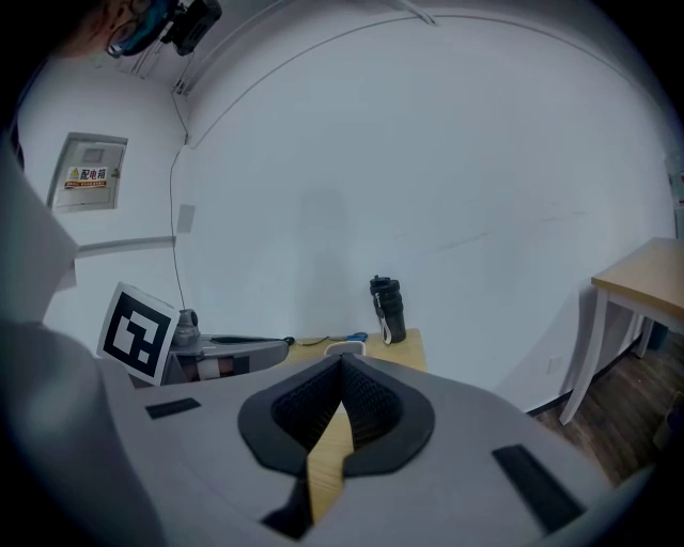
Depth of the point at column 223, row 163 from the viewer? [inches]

24.5 in or so.

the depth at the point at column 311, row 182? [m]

About 0.514 m from the camera.

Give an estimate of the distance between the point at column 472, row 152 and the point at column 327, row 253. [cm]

It's about 56.9 cm.

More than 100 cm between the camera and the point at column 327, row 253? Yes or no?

No.

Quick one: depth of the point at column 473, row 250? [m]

0.394 m, roughly.

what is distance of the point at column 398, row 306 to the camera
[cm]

The point at column 398, row 306 sits about 43.0 cm away.

